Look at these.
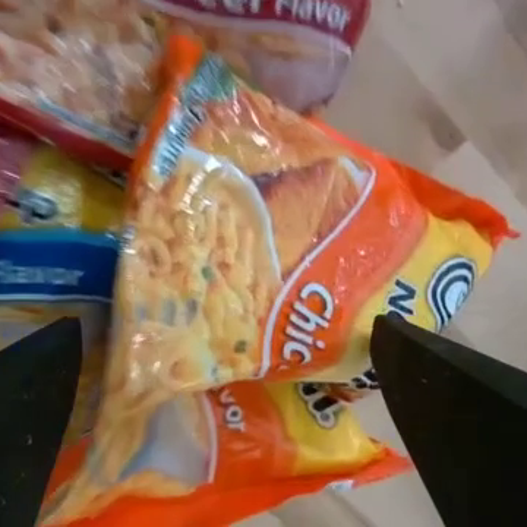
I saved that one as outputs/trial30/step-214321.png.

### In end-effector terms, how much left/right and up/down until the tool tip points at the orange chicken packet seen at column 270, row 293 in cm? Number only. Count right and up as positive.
0.6, 1.2

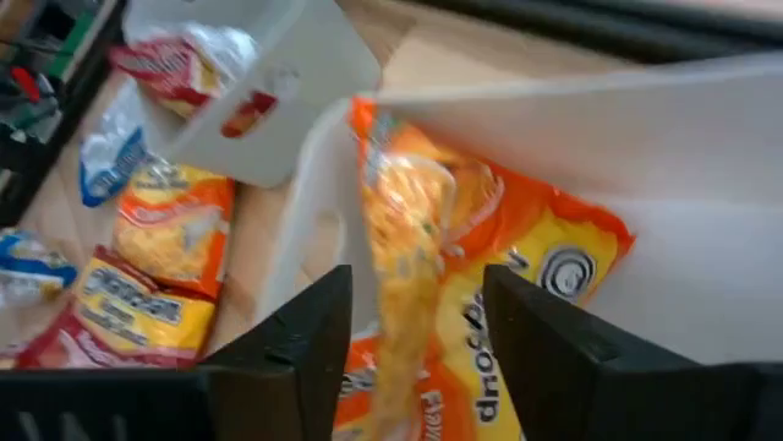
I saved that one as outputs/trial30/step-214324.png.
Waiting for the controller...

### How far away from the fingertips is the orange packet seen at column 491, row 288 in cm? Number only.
1.8

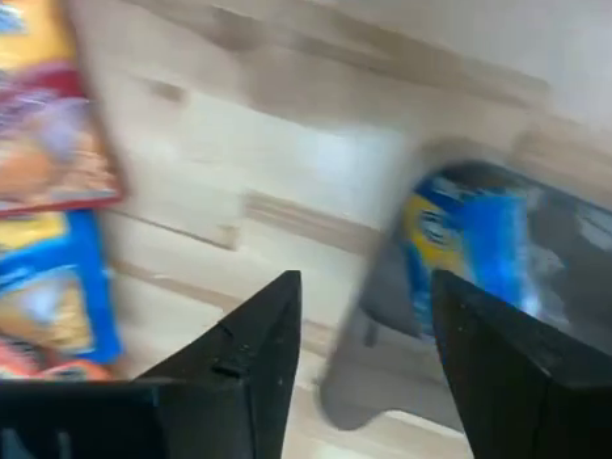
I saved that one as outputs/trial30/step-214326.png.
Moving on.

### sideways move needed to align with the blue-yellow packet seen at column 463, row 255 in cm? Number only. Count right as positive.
5.7

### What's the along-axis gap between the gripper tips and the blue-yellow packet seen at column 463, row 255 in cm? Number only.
11.1

